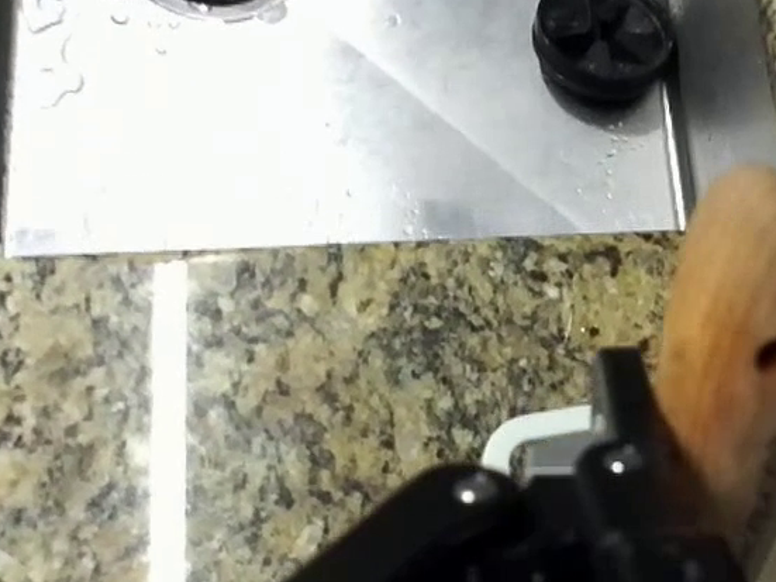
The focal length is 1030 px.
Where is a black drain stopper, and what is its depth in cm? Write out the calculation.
Location: (606, 45)
Edge pixels: (533, 38), (673, 38)
Size in pixels = 673 - 533 = 140 px
True size ≈ 8.7 cm
Distance from the camera = focal length · true size / size in pixels = 1030 · 8.7 / 140 = 64.0 cm
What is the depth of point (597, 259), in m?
0.433
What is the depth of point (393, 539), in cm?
11.0
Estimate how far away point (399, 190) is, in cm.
60.5
